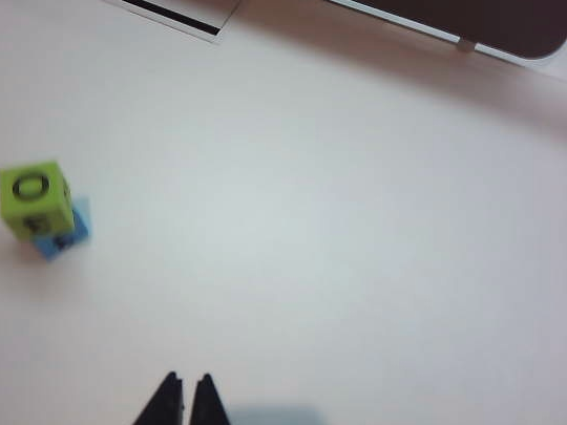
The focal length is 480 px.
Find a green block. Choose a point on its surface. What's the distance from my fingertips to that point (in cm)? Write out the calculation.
Where the fingertips would meet: pixel (192, 394), depth ≈ 9.6 cm
Green block: pixel (36, 204), depth ≈ 40.9 cm
Ahead = object depth - fingertip depth = 40.9 - 9.6 = 31.3 cm
Right of the fingertips ≈ -16.2 cm
Down from the fingertips ≈ -4.1 cm
Total distance = sqrt(ahead^2 + right^2 + down^2) = sqrt(31.3^2 + (-16.2)^2 + (-4.1)^2) = 35.5 cm
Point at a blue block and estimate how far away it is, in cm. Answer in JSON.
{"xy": [49, 246], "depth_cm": 46.8}
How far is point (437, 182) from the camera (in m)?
0.553
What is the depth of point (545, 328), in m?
0.476
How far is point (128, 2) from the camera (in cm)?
67.5
